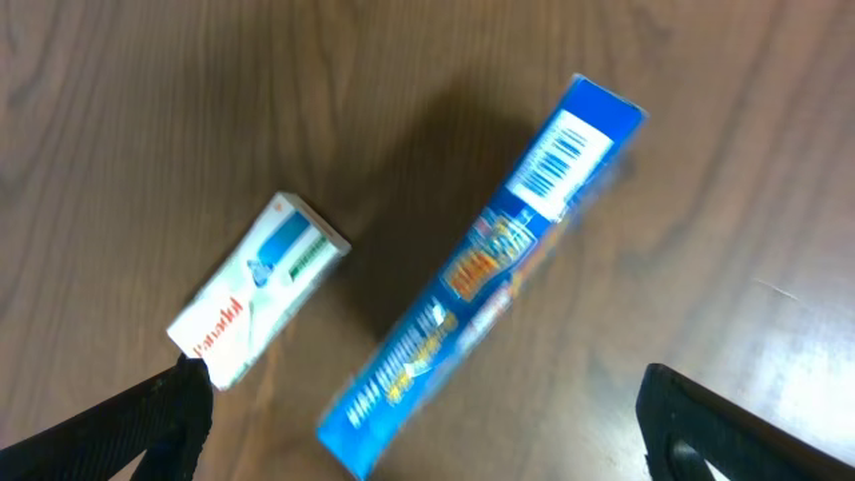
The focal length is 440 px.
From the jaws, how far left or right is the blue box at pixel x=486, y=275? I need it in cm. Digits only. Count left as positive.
-2.2
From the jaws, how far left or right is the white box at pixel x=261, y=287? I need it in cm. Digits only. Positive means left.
9.8
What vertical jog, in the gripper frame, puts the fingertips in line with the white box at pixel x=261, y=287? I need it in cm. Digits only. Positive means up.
-6.4
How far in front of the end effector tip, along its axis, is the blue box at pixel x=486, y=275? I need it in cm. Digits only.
6.2
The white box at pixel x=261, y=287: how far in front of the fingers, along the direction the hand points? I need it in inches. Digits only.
6.0
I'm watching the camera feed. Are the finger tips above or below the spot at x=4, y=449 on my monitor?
above
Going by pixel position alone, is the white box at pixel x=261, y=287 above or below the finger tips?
above
